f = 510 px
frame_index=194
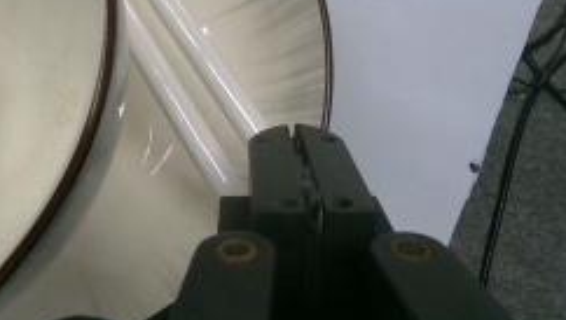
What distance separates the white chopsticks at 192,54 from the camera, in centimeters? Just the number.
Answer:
14.1
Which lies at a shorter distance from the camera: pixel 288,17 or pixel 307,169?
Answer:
pixel 307,169
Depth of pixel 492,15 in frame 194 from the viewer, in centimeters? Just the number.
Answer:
17.3
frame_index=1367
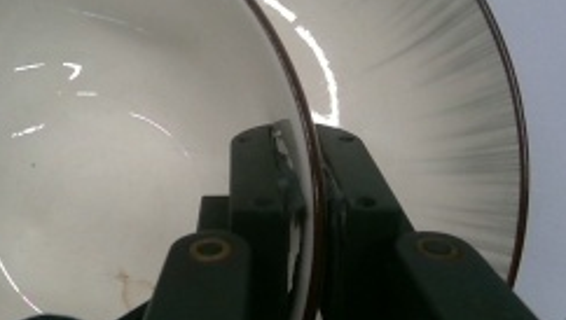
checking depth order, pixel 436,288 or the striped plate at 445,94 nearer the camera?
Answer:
pixel 436,288
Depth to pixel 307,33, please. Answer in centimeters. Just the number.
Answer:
14.4
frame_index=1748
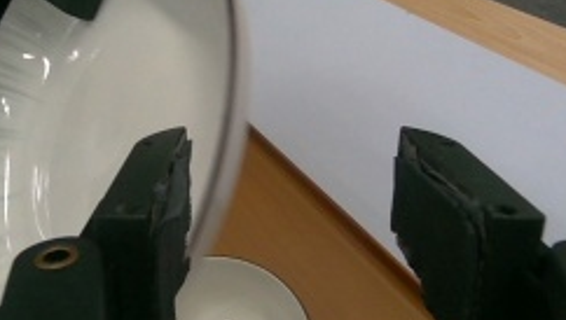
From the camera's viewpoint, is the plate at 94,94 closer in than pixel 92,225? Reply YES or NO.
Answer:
NO
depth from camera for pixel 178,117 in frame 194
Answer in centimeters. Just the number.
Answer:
13.8
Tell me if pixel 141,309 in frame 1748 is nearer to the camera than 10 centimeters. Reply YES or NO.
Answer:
YES
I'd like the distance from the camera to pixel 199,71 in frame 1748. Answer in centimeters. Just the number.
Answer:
17.2
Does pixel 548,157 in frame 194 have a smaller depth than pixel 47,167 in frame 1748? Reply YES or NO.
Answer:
NO
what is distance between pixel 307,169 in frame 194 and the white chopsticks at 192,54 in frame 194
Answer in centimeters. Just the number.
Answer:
6.4
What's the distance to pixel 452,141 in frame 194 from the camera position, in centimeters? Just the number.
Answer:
16.3
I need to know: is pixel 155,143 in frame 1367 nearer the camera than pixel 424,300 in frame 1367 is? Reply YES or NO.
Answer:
NO
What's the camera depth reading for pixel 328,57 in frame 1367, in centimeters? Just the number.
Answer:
14.2
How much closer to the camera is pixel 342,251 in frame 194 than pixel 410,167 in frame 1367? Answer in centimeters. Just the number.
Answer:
5.5
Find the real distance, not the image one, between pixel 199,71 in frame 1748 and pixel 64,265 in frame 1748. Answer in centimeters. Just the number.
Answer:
11.7
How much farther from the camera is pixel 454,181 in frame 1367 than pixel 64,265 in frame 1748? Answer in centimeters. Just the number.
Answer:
6.2
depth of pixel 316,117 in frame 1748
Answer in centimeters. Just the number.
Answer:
44.2
